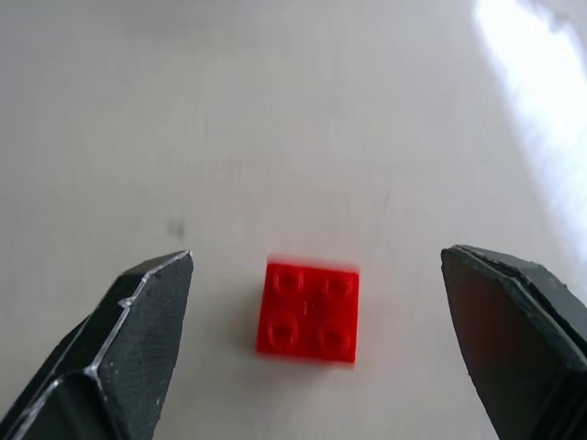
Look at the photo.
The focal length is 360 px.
Looking at this photo, would you say the spot at pixel [236, 185] is nearer to the camera than the spot at pixel [515, 299]?
no

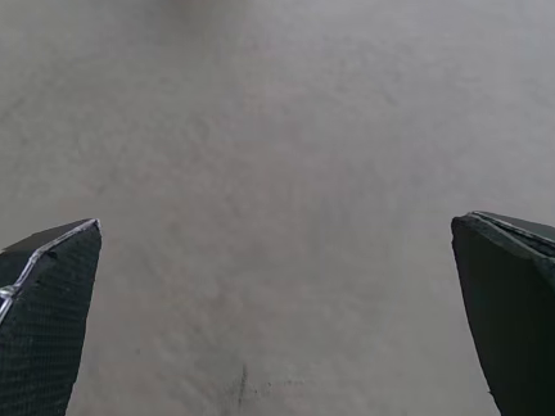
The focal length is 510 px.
Looking at this photo, would you say the spot at pixel [289, 247] is nearer to the camera than the spot at pixel [165, 393]?
no

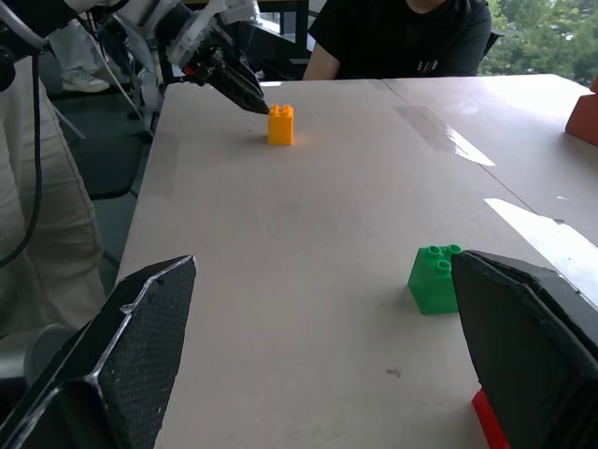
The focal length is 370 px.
Looking at this photo, would you say the spot at pixel [554, 110] is nearer to the camera than the spot at pixel [156, 399]?
no

